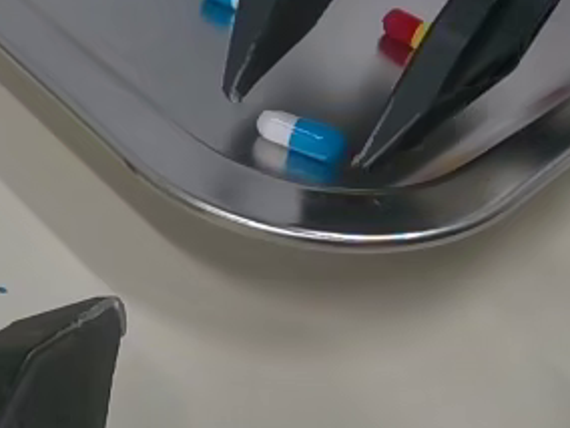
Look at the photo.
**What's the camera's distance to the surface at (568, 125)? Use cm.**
15.3 centimetres

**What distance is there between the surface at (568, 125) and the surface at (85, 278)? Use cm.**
9.6 centimetres

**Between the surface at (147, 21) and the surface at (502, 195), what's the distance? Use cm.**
10.8 centimetres

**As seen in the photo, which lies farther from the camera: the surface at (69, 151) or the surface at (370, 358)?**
The surface at (69, 151)

